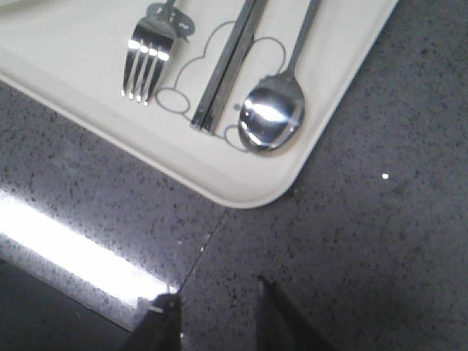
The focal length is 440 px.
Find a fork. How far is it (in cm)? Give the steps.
Position in the image: (151, 42)
Edge pixels: (129, 42), (169, 55)
Apparent span = sqrt((169 - 129)**2 + (55 - 42)**2) = 42 px
Actual span ~ 2.5 cm
Distance = focal length * actual span / apparent span = 440 * 2.5 / 42 = 26.2 cm
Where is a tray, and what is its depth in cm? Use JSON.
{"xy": [58, 49], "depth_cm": 26.7}
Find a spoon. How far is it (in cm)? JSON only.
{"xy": [272, 113], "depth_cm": 25.7}
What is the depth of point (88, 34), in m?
0.27
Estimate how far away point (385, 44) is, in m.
0.27
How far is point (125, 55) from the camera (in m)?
0.27
